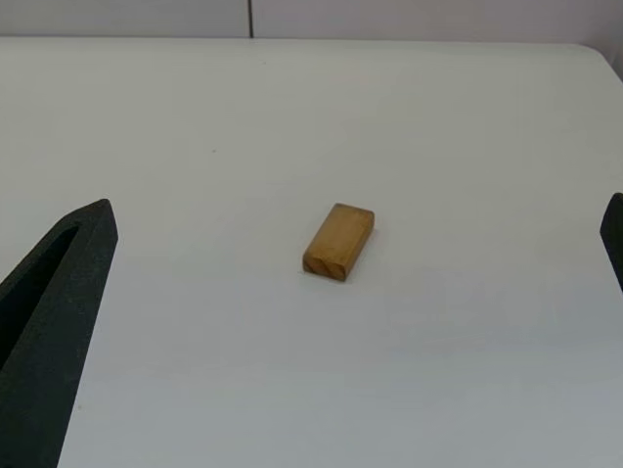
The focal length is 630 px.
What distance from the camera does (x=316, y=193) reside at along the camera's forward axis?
1.469 ft

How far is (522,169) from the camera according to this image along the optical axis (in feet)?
1.557

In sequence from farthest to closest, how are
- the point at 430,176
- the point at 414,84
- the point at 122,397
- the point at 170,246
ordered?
the point at 414,84 > the point at 430,176 > the point at 170,246 > the point at 122,397

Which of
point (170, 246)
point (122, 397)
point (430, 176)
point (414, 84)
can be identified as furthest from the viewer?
point (414, 84)

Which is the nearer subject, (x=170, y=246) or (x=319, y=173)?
(x=170, y=246)

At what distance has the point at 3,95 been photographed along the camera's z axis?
566mm

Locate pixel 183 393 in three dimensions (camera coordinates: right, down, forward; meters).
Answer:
(-0.064, 0.079, 0.310)

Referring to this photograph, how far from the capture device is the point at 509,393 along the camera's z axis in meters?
0.313

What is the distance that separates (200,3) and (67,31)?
0.144m

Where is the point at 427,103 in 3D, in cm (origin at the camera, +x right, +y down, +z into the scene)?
(10.2, -11.5, 56.0)

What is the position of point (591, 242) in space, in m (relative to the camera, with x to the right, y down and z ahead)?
(0.179, 0.005, 0.408)

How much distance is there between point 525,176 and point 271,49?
308 millimetres

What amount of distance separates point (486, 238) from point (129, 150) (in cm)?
27.6

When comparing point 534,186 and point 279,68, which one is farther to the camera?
point 279,68

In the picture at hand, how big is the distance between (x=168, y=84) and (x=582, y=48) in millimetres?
419

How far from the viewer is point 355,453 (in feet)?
0.935

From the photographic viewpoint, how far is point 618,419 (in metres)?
0.302

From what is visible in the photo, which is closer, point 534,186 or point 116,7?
point 534,186

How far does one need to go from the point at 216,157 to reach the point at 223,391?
0.223 metres

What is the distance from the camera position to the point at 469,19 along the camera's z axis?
2.062 feet

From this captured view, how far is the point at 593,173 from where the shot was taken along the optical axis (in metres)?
0.473

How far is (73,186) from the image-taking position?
451mm

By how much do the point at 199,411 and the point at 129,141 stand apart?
0.272m
